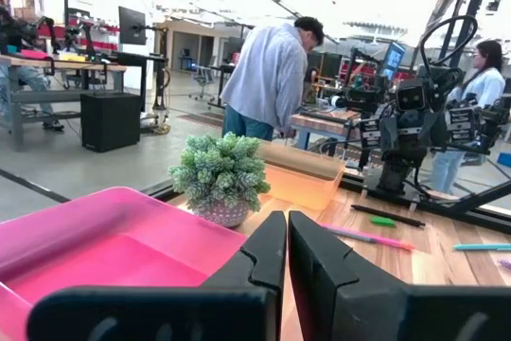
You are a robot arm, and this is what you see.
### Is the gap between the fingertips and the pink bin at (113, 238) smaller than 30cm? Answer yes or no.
No

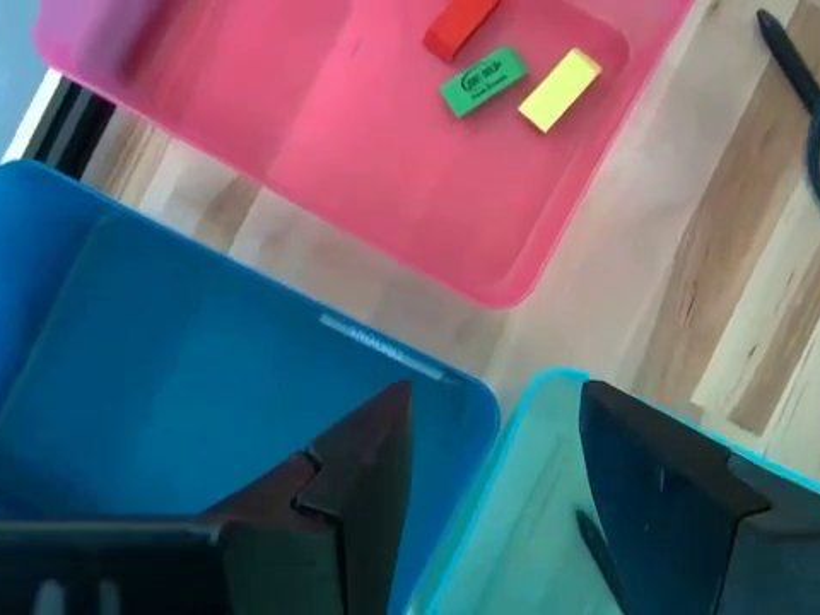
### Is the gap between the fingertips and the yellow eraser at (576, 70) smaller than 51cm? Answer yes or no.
Yes

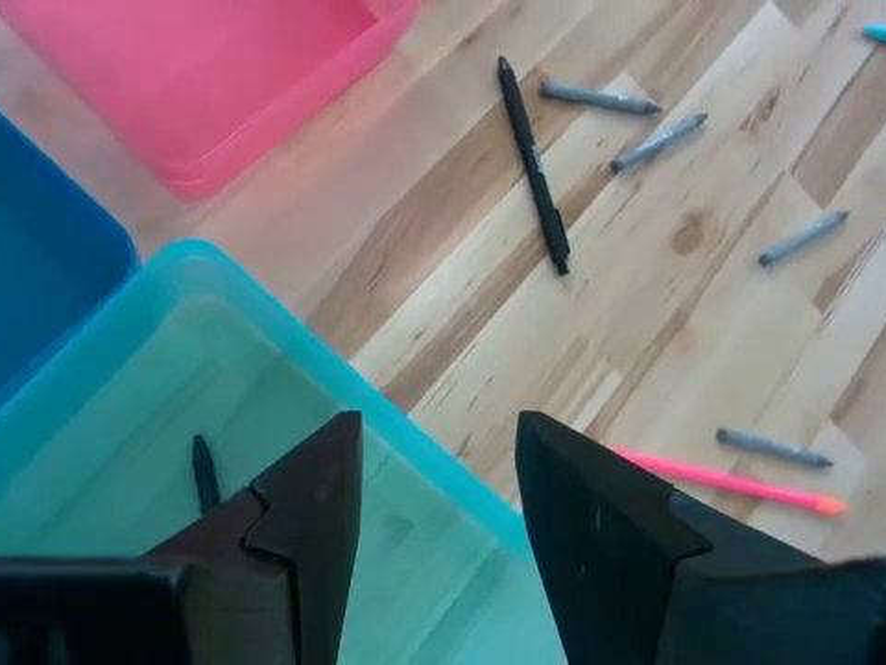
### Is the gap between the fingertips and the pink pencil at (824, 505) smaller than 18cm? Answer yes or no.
No

